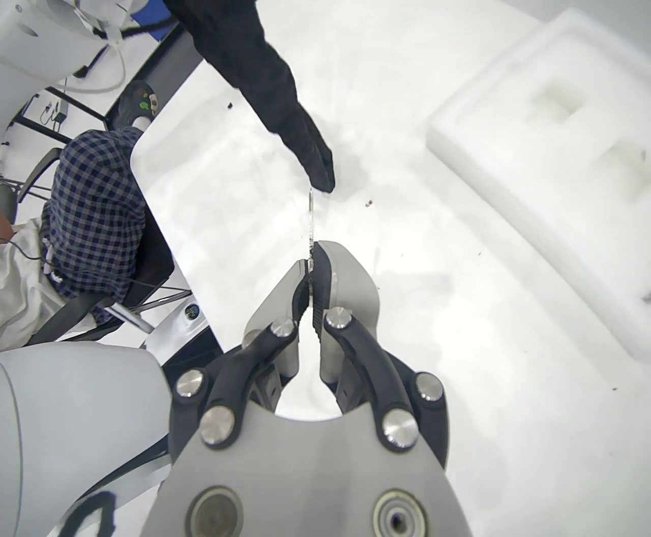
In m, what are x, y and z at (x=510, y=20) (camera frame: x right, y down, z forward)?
(0.244, -0.298, 0.265)

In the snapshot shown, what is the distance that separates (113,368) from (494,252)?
0.500 metres

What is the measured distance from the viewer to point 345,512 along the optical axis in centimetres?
4.5

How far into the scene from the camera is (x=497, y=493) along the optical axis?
0.220 m

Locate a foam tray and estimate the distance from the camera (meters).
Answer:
[550,153], 0.219 meters

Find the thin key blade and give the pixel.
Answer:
[311, 224]

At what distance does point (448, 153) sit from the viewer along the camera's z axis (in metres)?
0.257

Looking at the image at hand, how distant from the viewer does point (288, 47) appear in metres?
0.394

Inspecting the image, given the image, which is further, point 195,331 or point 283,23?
point 195,331

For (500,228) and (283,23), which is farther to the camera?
(283,23)

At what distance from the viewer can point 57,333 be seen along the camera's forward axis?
1.654 ft

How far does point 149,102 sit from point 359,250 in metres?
0.932

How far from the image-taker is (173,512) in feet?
0.148

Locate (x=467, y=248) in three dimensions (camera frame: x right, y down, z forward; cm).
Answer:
(16.8, -1.0, 26.5)

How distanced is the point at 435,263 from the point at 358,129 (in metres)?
0.207

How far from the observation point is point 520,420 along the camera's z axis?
0.737ft

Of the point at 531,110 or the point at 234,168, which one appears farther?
the point at 234,168

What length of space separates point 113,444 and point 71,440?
1.93 inches

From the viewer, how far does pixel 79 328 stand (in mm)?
635
